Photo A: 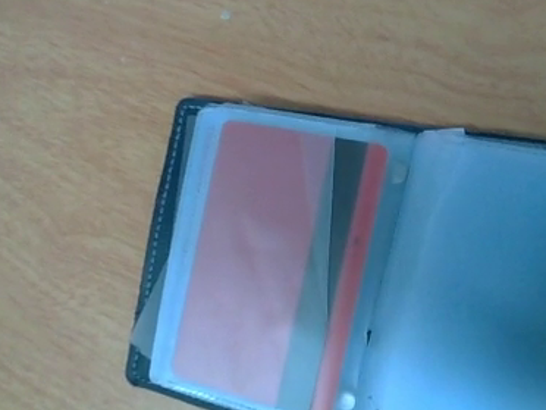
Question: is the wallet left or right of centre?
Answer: Right.

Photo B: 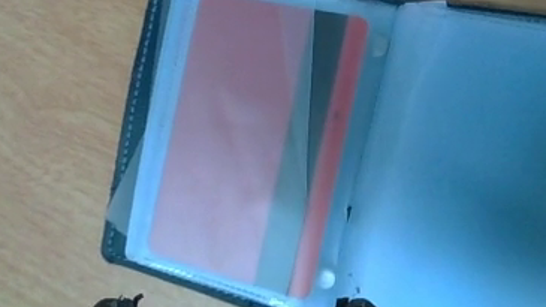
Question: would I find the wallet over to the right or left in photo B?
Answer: Right.

